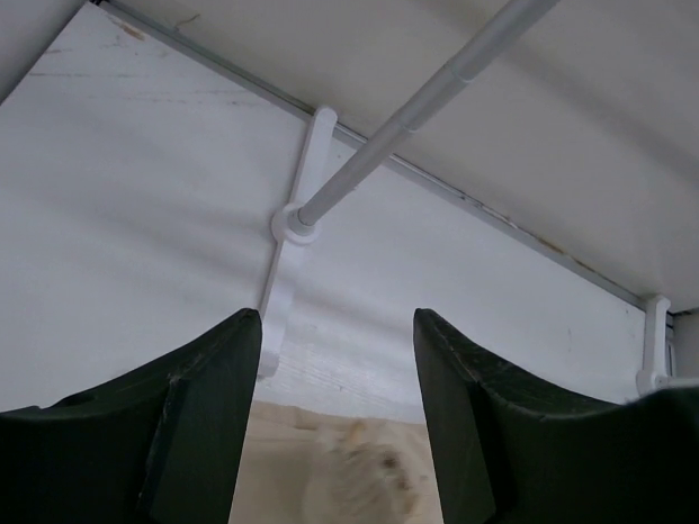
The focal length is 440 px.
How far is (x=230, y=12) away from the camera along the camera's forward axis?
1.758ft

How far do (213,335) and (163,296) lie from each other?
395 mm

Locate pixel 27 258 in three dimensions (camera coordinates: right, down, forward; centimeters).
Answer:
(-31.5, -0.4, 42.9)

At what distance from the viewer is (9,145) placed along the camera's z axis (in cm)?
45.4

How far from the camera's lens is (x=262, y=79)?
613 millimetres

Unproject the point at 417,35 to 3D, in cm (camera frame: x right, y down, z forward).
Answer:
(7.7, -25.8, 50.1)

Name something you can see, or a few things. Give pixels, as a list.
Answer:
- trousers [350, 476]

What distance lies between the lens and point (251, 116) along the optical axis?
592 millimetres

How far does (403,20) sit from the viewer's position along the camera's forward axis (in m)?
0.49

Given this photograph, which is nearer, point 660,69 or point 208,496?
point 208,496

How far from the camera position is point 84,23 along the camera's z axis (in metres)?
0.53

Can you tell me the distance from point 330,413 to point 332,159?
1.125 feet

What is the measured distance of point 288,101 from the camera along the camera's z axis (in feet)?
2.06

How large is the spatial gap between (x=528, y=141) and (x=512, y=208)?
158 mm

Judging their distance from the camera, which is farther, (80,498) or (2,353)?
(2,353)

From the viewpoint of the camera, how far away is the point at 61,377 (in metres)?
0.41

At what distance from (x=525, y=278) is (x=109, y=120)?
0.64 meters

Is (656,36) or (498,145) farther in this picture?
(498,145)
